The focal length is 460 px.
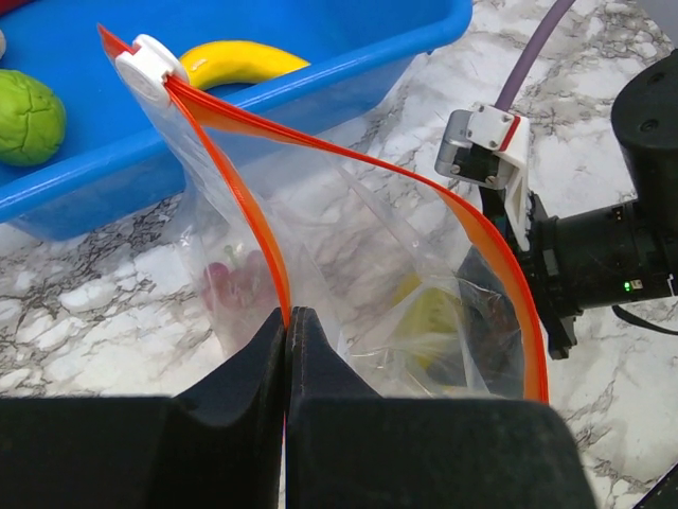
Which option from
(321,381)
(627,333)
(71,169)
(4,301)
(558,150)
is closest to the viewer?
(321,381)

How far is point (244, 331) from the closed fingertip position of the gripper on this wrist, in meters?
0.211

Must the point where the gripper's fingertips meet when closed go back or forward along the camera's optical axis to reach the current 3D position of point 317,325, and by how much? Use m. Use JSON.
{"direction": "back", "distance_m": 0.024}

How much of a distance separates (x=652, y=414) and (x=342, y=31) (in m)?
0.456

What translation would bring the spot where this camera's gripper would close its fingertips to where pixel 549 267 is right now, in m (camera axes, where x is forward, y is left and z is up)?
(0.119, -0.135, 0.013)

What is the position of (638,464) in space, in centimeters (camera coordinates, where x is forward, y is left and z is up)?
(39.4, -25.1, -17.7)

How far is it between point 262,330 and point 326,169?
31.3cm

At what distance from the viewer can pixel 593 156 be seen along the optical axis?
49.9cm

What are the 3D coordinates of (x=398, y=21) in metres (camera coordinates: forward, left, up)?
(0.401, -0.051, 0.201)

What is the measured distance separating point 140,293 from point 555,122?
0.449 meters

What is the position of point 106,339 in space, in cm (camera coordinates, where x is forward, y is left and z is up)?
(32.9, 17.3, -6.3)

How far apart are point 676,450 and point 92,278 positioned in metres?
0.507

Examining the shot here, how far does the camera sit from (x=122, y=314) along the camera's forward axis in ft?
1.107

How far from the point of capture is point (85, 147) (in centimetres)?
37.0

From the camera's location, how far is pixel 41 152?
12.92 inches

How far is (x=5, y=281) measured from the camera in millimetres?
326

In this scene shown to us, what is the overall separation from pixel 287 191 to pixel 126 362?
18.9 cm

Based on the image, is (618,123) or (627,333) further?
(627,333)

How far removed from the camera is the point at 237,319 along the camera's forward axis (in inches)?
13.80

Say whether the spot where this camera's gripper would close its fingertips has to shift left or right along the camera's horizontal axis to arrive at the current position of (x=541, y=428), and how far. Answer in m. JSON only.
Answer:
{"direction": "right", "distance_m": 0.030}

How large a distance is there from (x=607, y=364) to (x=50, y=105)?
0.506 metres

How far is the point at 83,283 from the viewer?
13.31 inches

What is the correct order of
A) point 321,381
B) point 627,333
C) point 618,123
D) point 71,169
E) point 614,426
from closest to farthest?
1. point 321,381
2. point 618,123
3. point 71,169
4. point 614,426
5. point 627,333

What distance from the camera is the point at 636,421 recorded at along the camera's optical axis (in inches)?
16.02

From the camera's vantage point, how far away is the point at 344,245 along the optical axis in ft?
1.299

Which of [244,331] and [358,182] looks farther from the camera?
[358,182]

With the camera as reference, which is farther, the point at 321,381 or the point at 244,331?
the point at 244,331
